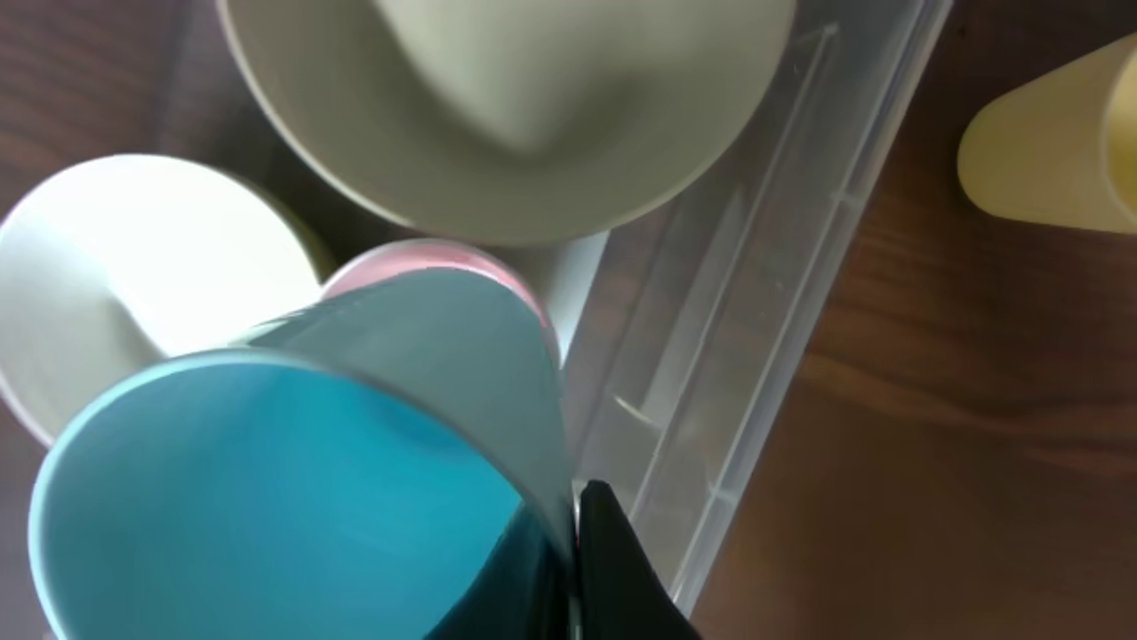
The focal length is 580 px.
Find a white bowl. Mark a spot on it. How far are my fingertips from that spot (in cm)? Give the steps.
Where the fingertips would meet: at (562, 529), depth ≈ 9.5 cm
White bowl: at (507, 121), depth ≈ 24.1 cm
Forward = object depth - fingertip depth = 24.1 - 9.5 = 14.6 cm
Right of the fingertips ≈ -2.3 cm
Down from the fingertips ≈ -11.7 cm
Total distance = √(forward² + right² + down²) = √(14.6² + (-2.3)² + (-11.7)²) = 18.9 cm
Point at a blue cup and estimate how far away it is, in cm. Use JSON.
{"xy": [290, 488], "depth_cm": 12.5}
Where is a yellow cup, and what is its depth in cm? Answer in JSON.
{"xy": [1049, 148], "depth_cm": 21.5}
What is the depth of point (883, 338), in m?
0.284
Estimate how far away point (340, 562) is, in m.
0.123
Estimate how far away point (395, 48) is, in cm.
22.7
